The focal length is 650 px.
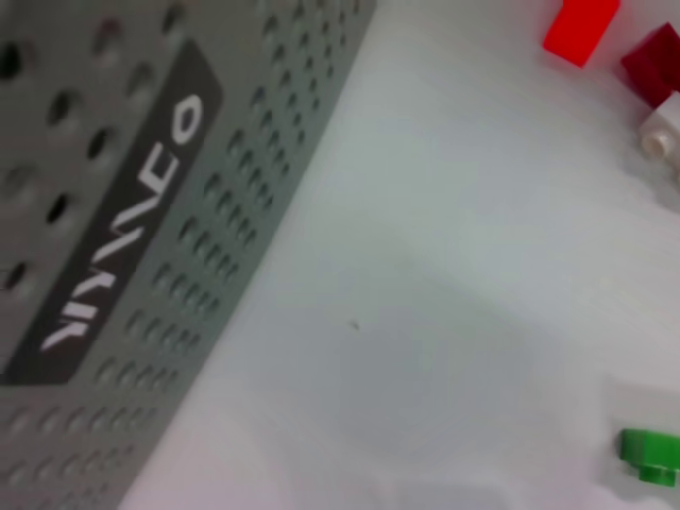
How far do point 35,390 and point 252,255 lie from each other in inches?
3.44

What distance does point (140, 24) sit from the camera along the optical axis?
0.277ft

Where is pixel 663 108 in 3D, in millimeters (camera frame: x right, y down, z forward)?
(101, -46, 200)

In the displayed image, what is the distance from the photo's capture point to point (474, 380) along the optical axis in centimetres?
19.9

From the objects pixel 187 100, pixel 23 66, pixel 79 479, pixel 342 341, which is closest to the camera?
pixel 23 66

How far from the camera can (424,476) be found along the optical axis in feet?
0.635

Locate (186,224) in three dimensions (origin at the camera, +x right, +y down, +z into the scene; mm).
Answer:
(-29, -7, 126)

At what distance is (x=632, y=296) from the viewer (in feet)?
0.666

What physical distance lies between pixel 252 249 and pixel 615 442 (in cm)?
12.1

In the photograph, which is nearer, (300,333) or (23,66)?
(23,66)

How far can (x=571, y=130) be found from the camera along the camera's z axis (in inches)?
8.47

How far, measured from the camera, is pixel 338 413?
0.198m

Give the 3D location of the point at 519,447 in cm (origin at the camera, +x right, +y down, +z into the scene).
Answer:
(5.5, 5.6, 19.4)

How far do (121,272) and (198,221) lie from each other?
0.083ft

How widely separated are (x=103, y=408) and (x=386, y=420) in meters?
0.093

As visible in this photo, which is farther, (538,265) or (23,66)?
(538,265)

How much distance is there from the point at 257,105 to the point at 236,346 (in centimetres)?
9.0

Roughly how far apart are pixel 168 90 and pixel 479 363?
0.136m

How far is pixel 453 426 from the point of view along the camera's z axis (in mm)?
196

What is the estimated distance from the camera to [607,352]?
7.85 inches

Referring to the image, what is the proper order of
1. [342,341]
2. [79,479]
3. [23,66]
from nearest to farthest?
[23,66] < [79,479] < [342,341]

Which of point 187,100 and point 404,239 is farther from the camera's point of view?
point 404,239

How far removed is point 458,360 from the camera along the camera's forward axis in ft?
0.657
